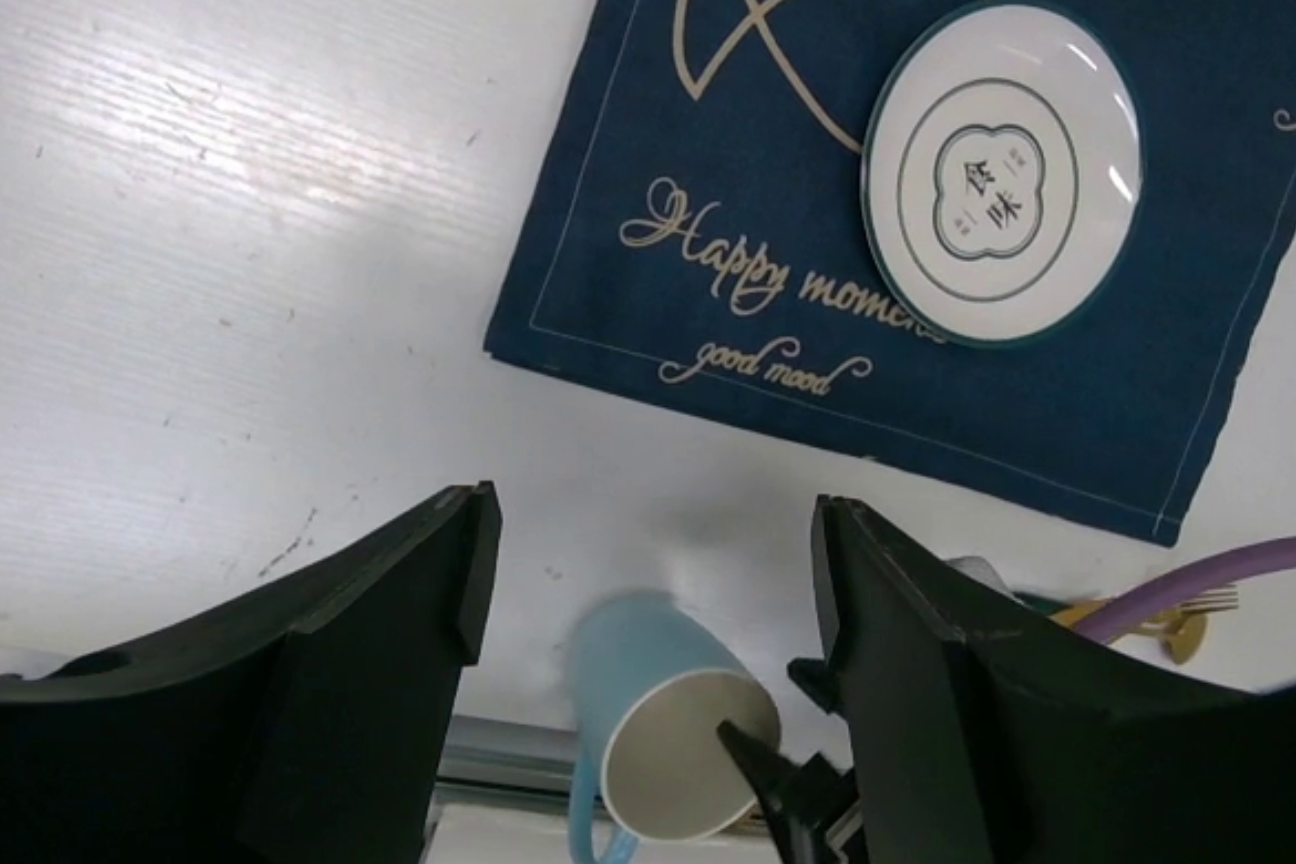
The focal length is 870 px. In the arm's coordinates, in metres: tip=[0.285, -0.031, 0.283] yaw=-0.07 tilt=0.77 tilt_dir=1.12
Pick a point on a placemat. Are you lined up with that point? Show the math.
Placemat: at (641, 165)
Where the gripper would land if lowered vertically: (474, 349)
Error right in the image ≈ 0.079 m
Error up in the image ≈ 0.085 m
Image right, in the arm's axes = (cos(yaw), sin(yaw)) = (cos(-0.07), sin(-0.07)) = (0.998, -0.070)
Image up, in the arm's axes = (-sin(yaw), cos(yaw)) = (0.070, 0.998)
Move = error right · image right + error up · image up = 0.079 · (0.998, -0.070) + 0.085 · (0.070, 0.998) = (0.085, 0.079) m
New position = tip + move = (0.285, -0.031) + (0.085, 0.079) = (0.370, 0.048) m
Length of the move = √(0.085² + 0.079²) = 0.116 m
Lined up (within 0.02 m)? 0.116 ≥ 0.02, so no
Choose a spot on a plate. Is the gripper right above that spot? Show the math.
Plate: at (1002, 171)
Where the gripper would land if lowered vertically: (474, 349)
Error right in the image ≈ 0.281 m
Error up in the image ≈ 0.089 m
Image right, in the arm's axes = (cos(yaw), sin(yaw)) = (cos(-0.07), sin(-0.07)) = (0.998, -0.070)
Image up, in the arm's axes = (-sin(yaw), cos(yaw)) = (0.070, 0.998)
Move = error right · image right + error up · image up = 0.281 · (0.998, -0.070) + 0.089 · (0.070, 0.998) = (0.287, 0.069) m
New position = tip + move = (0.285, -0.031) + (0.287, 0.069) = (0.572, 0.038) m
Length of the move = √(0.287² + 0.069²) = 0.295 m
Lined up (within 0.02 m)? 0.295 ≥ 0.02, so no
